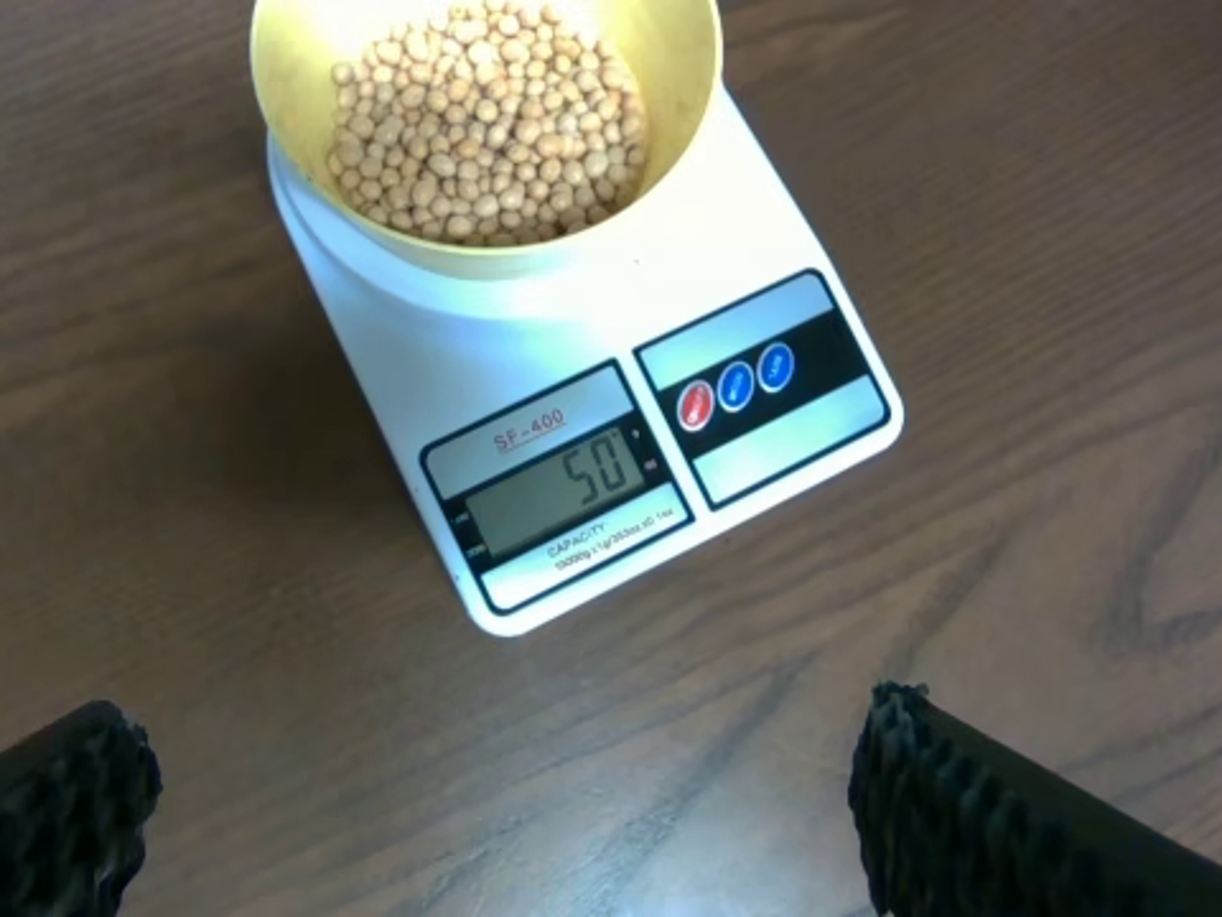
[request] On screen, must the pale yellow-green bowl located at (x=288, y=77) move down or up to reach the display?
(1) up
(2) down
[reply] (2) down
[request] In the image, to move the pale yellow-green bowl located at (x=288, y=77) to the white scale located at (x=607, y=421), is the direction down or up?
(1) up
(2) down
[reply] (2) down
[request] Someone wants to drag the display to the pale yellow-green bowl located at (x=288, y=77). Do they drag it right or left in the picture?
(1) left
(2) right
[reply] (1) left
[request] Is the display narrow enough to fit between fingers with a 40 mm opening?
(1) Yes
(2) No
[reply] (1) Yes
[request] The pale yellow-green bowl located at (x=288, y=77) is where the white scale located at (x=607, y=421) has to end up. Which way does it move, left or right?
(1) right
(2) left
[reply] (2) left
